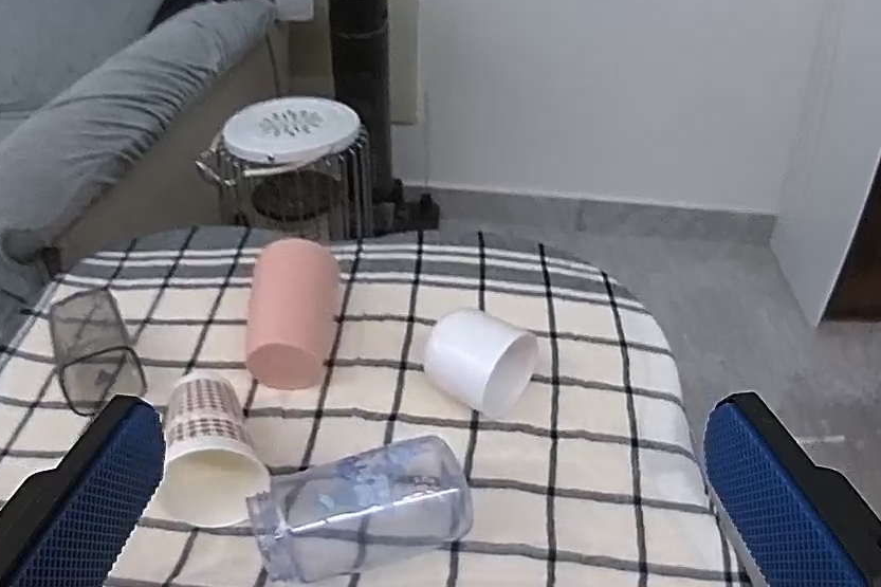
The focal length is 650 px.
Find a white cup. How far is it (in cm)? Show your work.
Position in the image: (480, 361)
Edges: (457, 402), (499, 319)
Size in pixels = √((499 - 457)² + (402 - 319)²) = 93 px
Actual size ≈ 6.9 cm
Depth = focal length · actual size / size in pixels = 650 · 6.9 / 93 = 48.2 cm
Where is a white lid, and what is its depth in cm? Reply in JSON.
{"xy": [293, 157], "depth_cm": 77.7}
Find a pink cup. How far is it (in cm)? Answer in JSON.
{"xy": [293, 315], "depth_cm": 48.7}
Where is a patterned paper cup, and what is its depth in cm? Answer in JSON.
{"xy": [208, 447], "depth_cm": 36.1}
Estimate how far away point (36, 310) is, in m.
0.56
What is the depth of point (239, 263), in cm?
64.2
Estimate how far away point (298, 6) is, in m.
1.25
